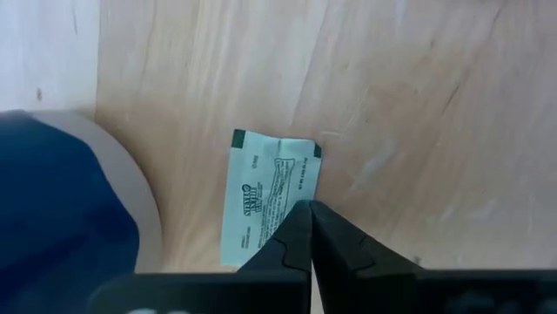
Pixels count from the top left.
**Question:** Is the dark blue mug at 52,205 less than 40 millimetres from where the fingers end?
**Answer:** No

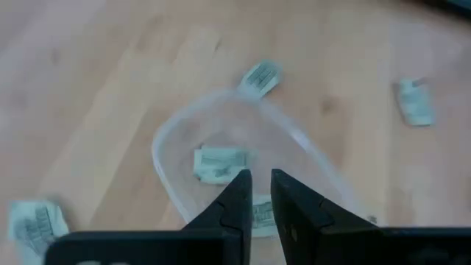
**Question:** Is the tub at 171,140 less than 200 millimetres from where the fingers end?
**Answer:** Yes

